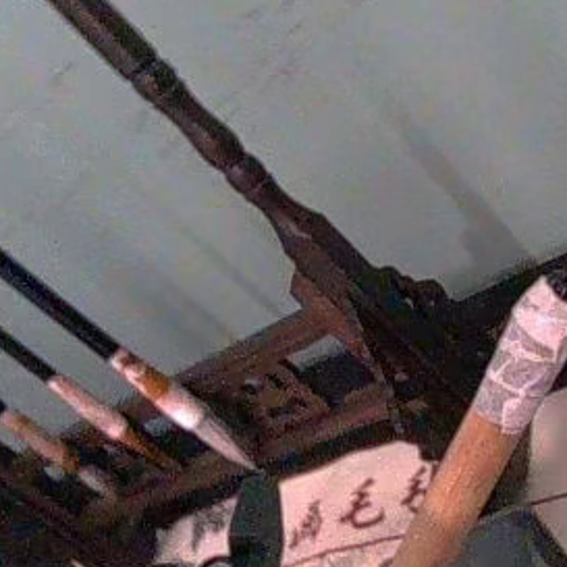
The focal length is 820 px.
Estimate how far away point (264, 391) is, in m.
0.336
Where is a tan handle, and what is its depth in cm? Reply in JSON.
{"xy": [474, 464], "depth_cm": 18.2}
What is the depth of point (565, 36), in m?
0.349
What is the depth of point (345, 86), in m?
0.384
